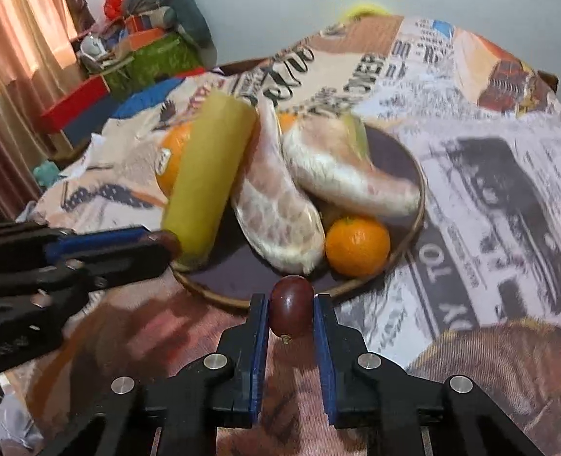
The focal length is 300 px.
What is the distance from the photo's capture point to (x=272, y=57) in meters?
0.62

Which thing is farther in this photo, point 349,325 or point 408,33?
point 408,33

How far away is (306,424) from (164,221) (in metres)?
0.14

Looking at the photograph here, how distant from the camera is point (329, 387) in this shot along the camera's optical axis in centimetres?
7.1

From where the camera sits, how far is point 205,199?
0.567ft

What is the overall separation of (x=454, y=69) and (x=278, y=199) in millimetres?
428

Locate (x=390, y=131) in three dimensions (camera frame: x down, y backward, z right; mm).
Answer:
(-90, -256, 101)

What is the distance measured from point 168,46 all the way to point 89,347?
164.6 cm

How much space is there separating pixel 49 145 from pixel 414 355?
6.303 ft

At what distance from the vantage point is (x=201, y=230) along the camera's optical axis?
0.18 m

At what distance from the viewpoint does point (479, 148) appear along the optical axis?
0.696 feet

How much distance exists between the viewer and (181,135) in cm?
20.2

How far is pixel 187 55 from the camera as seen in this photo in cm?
145.5

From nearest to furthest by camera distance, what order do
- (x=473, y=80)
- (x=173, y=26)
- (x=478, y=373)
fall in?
(x=478, y=373) < (x=473, y=80) < (x=173, y=26)

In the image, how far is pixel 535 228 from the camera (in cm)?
15.7

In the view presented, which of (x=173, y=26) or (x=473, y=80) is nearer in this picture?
(x=473, y=80)

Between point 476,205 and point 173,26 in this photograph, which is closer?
point 476,205

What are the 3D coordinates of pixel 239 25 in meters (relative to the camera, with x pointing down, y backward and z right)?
(-1.092, -1.349, -0.227)

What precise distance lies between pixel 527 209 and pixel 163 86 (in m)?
1.13

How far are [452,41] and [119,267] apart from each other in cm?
62.3

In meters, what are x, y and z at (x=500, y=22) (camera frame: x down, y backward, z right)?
(-0.926, -0.830, 0.976)

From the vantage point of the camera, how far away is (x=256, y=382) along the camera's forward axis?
70 mm

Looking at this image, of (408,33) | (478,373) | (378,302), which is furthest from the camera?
(408,33)
